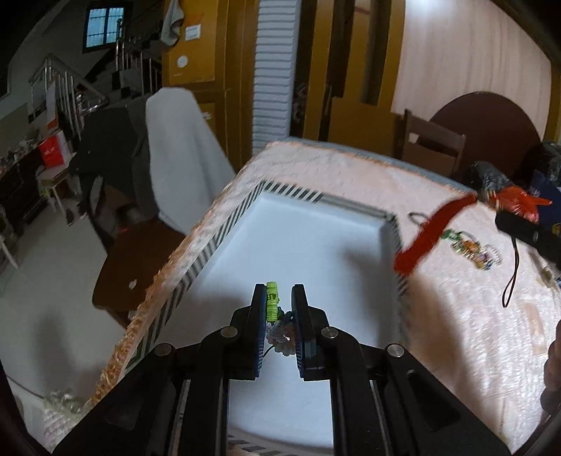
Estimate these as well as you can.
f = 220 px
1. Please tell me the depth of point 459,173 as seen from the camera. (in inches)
30.9 inches
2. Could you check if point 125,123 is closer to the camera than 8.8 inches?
no
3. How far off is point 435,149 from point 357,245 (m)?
1.038 meters
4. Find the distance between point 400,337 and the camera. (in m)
0.172 meters
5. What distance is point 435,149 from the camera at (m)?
0.872 meters
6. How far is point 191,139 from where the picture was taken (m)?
0.666 meters
